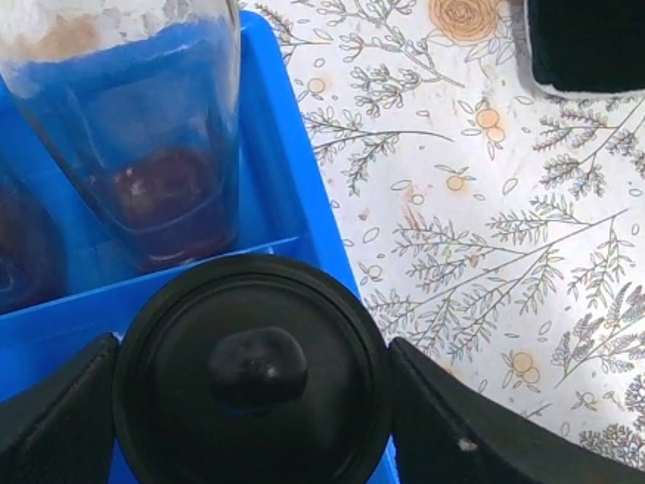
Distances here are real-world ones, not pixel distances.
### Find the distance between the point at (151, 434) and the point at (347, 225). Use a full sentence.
Measured in 3D, the distance from the point at (151, 434) to the point at (347, 225) is 8.2 inches.

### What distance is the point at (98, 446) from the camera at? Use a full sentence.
Judging by eye, the point at (98, 446) is 4.6 inches from the camera.

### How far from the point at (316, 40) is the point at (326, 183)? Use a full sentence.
Taking depth into account, the point at (326, 183) and the point at (316, 40) are 3.2 inches apart.

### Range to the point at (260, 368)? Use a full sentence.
The point at (260, 368) sits 4.6 inches from the camera.

